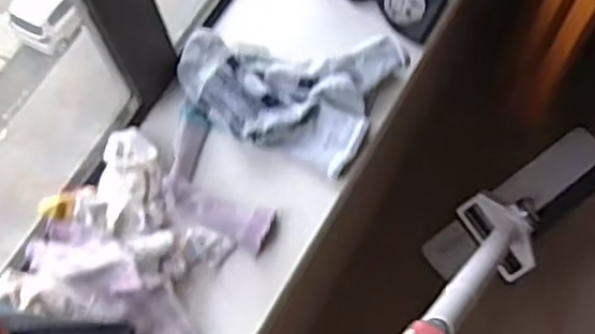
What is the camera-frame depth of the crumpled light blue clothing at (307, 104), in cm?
84.8
